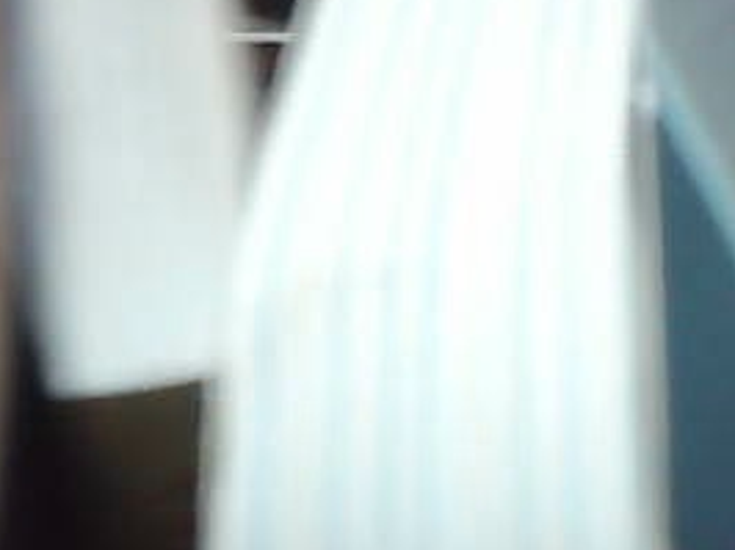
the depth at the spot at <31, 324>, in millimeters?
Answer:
72 millimeters
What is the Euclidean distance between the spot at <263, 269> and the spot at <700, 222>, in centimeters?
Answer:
11.3 centimeters
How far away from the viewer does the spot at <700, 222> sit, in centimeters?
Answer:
16.9 centimeters
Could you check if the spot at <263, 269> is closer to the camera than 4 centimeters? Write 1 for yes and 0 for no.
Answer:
0
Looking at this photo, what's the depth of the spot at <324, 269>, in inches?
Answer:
2.6 inches
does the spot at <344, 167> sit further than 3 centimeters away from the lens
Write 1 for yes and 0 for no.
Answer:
1
